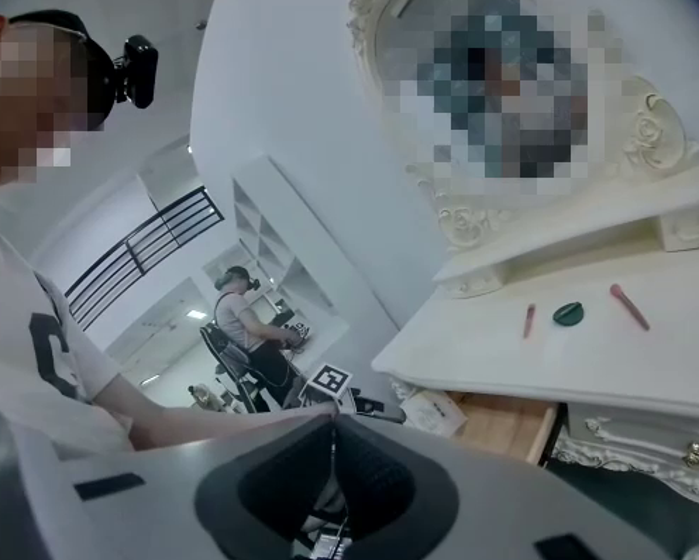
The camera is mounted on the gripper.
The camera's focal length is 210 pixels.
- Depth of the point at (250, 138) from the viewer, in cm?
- around 124.5 centimetres
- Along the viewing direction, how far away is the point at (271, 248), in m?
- around 1.388 metres
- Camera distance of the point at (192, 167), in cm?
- around 316.9 centimetres
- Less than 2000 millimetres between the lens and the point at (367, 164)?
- yes
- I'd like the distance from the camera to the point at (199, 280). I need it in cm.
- around 265.7 centimetres
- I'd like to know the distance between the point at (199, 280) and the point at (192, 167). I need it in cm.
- around 228.7 centimetres
